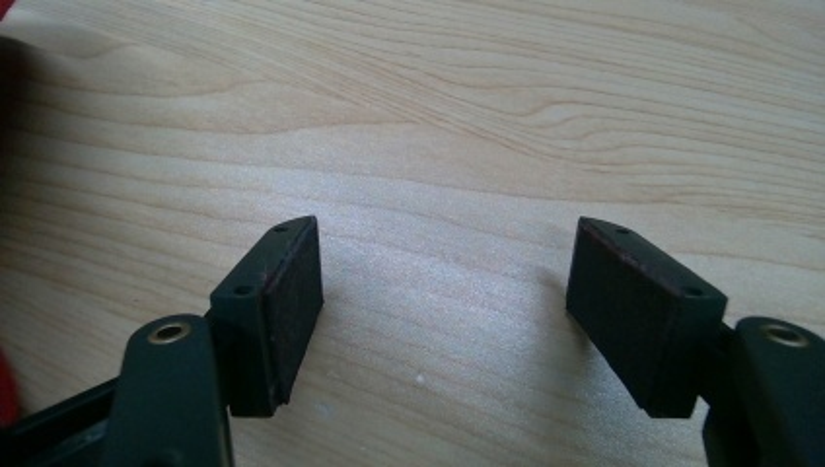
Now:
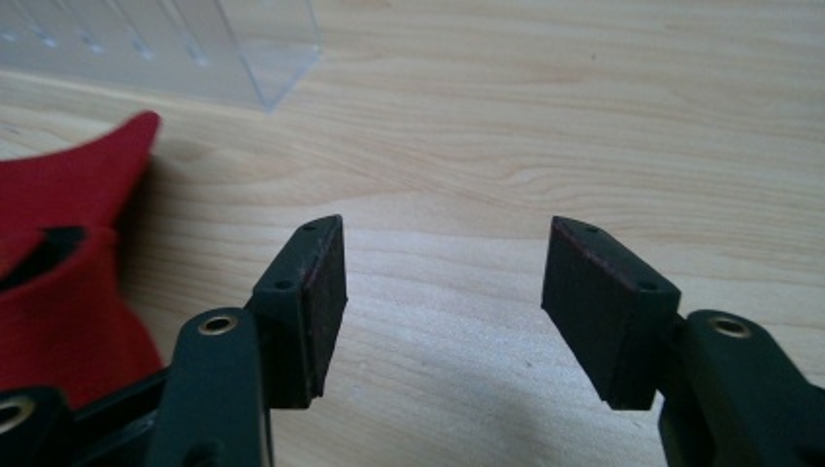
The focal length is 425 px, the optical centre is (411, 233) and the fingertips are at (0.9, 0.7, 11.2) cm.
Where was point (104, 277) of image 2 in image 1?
out of view
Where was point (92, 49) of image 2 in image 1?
out of view
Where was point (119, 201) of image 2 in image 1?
out of view
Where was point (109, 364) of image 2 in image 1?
out of view
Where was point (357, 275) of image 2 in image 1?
[324, 238]
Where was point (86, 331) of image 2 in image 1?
out of view
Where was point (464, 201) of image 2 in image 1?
[475, 142]
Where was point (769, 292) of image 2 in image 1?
out of view
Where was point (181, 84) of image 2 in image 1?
out of view
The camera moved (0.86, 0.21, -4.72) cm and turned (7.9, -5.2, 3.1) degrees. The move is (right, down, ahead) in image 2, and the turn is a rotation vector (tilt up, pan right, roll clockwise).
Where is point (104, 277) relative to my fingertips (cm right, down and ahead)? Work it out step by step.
Same point in image 1: out of view, so can't triangulate
Depth by eye ≈ 13.7 cm
Right of the camera = (x - centre x) × depth / focal length = (104 - 411) × 13.7 / 425 = -9.9 cm
Down from the camera = (y - centre y) × depth / focal length = (277 - 233) × 13.7 / 425 = 1.4 cm
From the fingertips = (right, down, depth) - fingertips = (-9.9, 1.4, 13.7) - (0.9, 0.7, 11.2) = (-10.8, 0.7, 2.5) cm
Between the fingers? no
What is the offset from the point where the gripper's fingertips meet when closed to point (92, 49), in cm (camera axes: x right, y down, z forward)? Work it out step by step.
Same point in image 1: out of view, so can't triangulate
Depth by eye ≈ 24.2 cm
Right of the camera ≈ -18.4 cm
Down from the camera ≈ -10.6 cm
From the fingertips = (right, down, depth) - fingertips = (-18.4, -10.6, 24.2) - (0.9, 0.7, 11.2) = (-19.3, -11.3, 13.0) cm
Between the fingers? no
